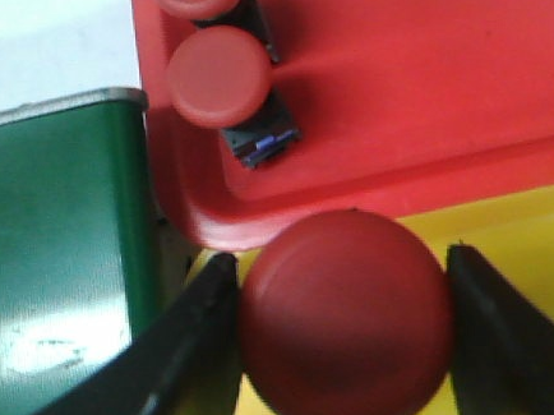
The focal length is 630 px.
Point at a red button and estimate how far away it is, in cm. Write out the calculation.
Pixel: (345, 321)
Endpoints: (240, 324), (451, 324)
Apparent size = 451 − 240 = 211 px
Physical size ≈ 3.3 cm
Distance from the camera = focal length × physical size / apparent size = 630 × 3.3 / 211 = 9.9 cm
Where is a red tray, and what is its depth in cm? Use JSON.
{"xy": [506, 14], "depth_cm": 30.5}
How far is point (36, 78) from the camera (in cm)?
31.8
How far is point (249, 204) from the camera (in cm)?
27.7
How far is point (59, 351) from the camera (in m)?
0.218
